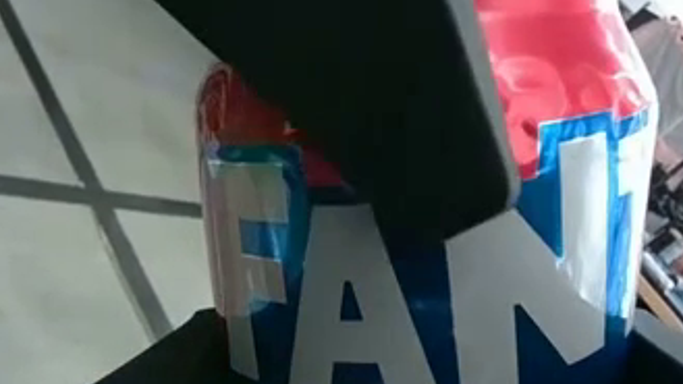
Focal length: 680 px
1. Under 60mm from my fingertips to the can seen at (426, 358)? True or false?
true
